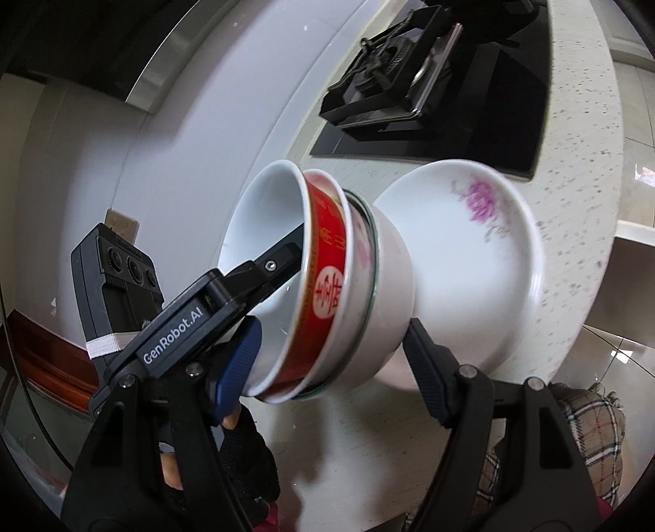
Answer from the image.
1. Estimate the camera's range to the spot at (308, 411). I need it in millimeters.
Approximately 240 mm.
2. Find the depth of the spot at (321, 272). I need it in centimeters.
7.9 cm from the camera.
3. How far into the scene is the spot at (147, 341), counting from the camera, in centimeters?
I'd estimate 7.1 cm.
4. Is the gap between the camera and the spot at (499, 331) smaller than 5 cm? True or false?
False.
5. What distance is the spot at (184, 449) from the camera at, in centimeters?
Depth: 3.9 cm.
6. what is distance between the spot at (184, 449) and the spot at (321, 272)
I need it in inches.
It's about 2.6 in.
